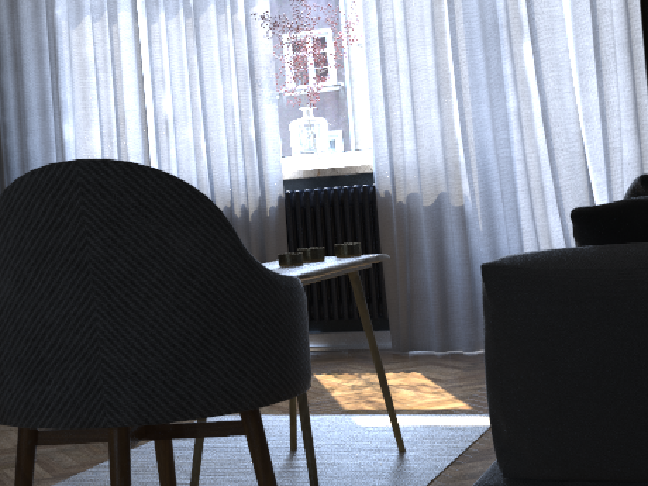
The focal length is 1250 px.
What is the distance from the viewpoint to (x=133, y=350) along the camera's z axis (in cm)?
210

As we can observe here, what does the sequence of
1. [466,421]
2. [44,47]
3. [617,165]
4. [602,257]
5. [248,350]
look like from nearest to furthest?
[602,257], [248,350], [466,421], [617,165], [44,47]

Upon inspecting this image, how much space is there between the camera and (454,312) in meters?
5.42

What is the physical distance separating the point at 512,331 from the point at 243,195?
12.3 feet

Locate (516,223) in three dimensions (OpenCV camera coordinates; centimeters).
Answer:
(79, -8, 525)

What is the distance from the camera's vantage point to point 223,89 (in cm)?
568

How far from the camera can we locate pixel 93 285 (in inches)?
82.0

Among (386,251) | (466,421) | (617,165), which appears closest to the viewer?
(466,421)

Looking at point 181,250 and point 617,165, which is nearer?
point 181,250

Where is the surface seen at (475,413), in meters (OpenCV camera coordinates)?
(0.47, 0.53, 3.97)

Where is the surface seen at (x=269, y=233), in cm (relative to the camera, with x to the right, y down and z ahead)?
(-25, -5, 565)

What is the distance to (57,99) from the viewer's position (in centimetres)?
602

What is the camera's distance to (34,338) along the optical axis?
2.13 metres

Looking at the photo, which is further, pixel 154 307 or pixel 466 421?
pixel 466 421

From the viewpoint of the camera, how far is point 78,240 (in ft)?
6.79

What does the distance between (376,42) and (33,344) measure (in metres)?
3.57

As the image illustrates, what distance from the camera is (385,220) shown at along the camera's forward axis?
18.1 feet

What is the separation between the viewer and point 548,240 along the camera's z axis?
5205 millimetres

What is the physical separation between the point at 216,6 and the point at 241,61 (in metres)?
0.29

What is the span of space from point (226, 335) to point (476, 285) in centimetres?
333

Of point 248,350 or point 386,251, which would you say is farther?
point 386,251

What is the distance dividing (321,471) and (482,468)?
41 centimetres

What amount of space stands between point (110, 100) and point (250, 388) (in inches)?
158
